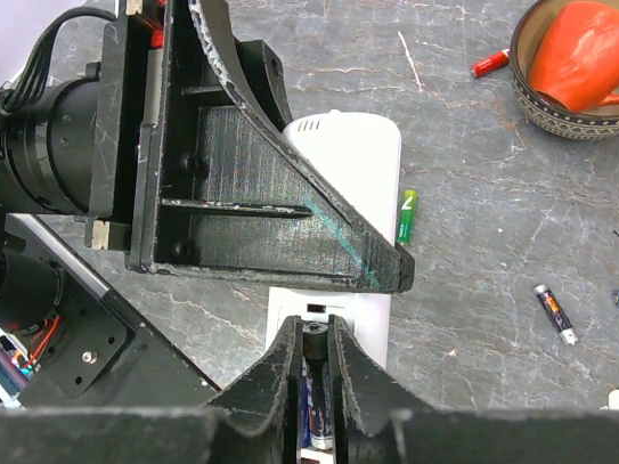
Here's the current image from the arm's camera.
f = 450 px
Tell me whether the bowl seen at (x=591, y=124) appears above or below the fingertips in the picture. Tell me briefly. In the picture, the bowl seen at (x=591, y=124) is above the fingertips.
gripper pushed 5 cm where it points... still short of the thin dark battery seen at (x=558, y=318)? yes
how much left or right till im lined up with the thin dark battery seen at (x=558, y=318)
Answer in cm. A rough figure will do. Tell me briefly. 16 cm right, more or less.
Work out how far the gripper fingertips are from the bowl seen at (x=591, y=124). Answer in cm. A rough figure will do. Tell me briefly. That's about 24 cm.
